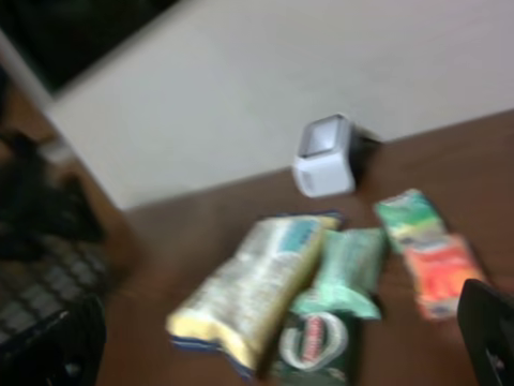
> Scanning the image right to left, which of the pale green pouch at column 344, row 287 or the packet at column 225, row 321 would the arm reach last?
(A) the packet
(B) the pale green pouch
A
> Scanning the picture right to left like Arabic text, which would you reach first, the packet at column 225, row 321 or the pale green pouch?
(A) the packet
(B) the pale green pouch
B
